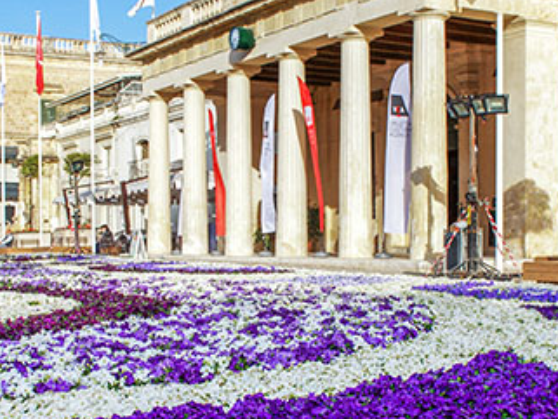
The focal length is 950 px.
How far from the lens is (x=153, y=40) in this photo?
28.2 m

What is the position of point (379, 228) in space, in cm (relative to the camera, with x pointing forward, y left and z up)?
(2680, -281, -55)

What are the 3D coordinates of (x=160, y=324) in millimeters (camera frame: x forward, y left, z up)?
(8976, 1128, -1092)

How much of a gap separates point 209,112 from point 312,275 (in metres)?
10.7

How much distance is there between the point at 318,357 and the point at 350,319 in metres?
2.10

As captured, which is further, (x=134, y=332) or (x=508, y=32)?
(x=508, y=32)

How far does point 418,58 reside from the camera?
1805 cm

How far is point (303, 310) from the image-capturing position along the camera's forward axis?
9809 mm

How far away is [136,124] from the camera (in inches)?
1517

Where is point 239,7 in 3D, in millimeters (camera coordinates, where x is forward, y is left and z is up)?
(23300, 985, 4880)

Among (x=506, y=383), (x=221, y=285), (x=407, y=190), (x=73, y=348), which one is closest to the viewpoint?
(x=506, y=383)

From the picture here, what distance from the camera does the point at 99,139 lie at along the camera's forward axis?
4264 cm

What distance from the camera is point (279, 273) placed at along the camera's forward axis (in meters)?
16.4

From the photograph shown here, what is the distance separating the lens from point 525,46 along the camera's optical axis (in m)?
18.8

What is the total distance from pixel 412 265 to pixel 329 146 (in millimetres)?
11540

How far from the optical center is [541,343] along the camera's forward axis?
7519 mm

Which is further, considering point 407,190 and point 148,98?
point 148,98

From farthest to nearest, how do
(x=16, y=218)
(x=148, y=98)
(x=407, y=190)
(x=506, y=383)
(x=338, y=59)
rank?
(x=16, y=218)
(x=148, y=98)
(x=338, y=59)
(x=407, y=190)
(x=506, y=383)

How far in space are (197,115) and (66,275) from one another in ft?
33.7

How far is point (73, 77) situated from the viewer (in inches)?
2128

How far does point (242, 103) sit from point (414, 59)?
7.04 m

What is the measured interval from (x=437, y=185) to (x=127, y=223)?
51.9 feet
